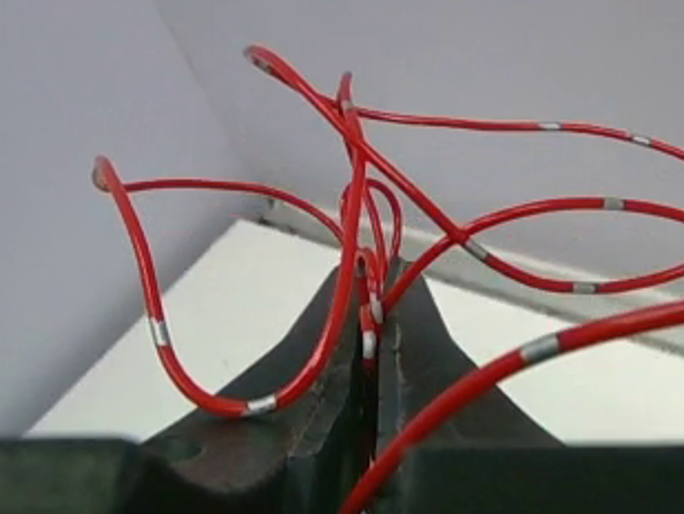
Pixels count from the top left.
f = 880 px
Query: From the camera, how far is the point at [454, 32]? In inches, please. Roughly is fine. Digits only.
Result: 20
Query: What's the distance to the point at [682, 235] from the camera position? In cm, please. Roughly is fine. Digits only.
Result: 53
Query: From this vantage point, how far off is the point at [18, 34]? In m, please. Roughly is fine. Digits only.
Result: 0.65
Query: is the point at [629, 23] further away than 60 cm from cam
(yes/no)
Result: No
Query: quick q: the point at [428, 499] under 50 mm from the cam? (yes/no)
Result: Yes
